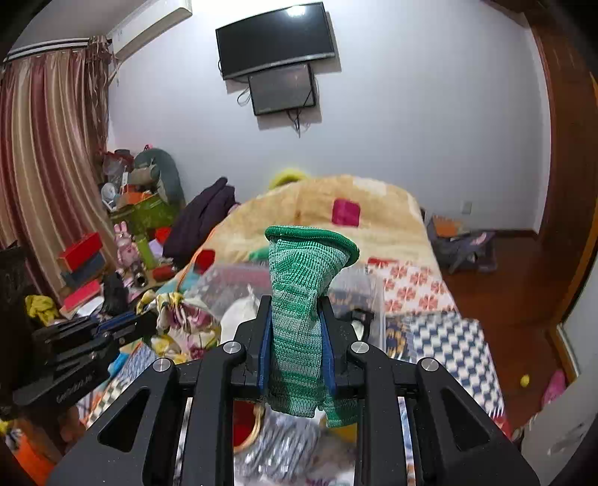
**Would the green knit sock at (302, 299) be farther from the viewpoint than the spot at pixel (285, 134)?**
nope

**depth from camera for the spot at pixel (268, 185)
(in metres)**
1.563

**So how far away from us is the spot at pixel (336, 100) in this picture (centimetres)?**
117.8

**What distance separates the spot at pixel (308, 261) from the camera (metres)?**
0.112

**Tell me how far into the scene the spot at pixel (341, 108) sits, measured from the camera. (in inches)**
47.2

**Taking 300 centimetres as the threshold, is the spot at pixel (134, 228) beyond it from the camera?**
nope

